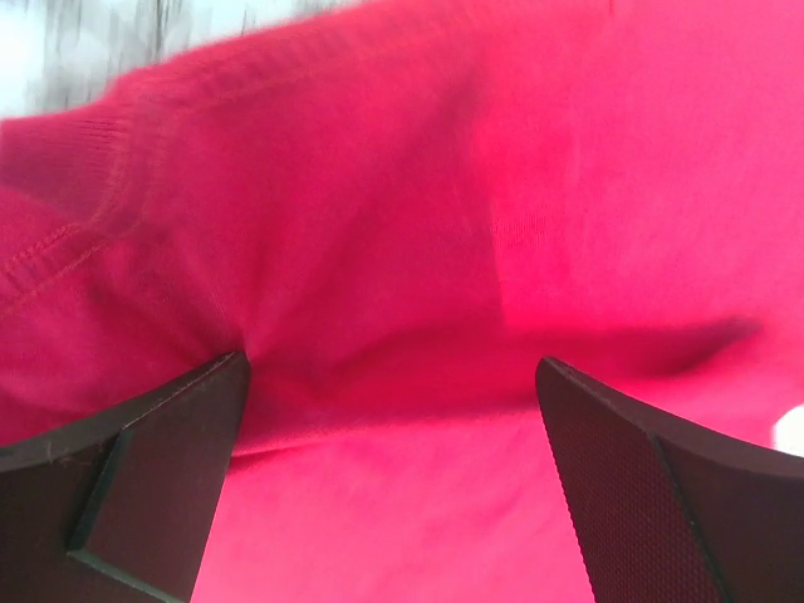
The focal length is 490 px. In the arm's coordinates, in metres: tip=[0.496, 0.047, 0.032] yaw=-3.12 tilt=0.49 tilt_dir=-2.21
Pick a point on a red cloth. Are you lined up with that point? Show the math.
Red cloth: at (403, 200)
Spot straight below the gripper: (378, 349)
Offset right in the picture ≈ 0.010 m
Offset up in the picture ≈ 0.045 m
Picture right, in the arm's axes = (cos(yaw), sin(yaw)) = (cos(-3.12), sin(-3.12)) = (-1.000, -0.022)
Picture up, in the arm's axes = (-sin(yaw), cos(yaw)) = (0.022, -1.000)
Move = offset right * picture right + offset up * picture up = 0.010 * (-1.000, -0.022) + 0.045 * (0.022, -1.000) = (-0.009, -0.045) m
New position = tip + move = (0.496, 0.047) + (-0.009, -0.045) = (0.487, 0.002) m
Distance to move = sqrt((-0.009)^2 + (-0.045)^2) = 0.046 m
Lined up (within 0.02 m)? 0.046 >= 0.02, so no
